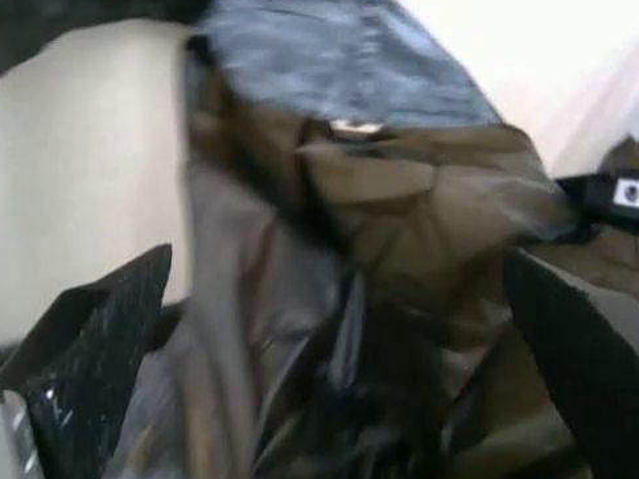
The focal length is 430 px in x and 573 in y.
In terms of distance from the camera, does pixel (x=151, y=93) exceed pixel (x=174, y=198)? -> no
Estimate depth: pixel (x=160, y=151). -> approximately 384 millimetres
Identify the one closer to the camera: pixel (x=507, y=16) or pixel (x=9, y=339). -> pixel (x=9, y=339)
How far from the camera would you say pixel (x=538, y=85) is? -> approximately 674 millimetres
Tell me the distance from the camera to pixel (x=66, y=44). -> approximately 302 millimetres
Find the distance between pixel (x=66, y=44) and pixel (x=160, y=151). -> approximately 101 millimetres
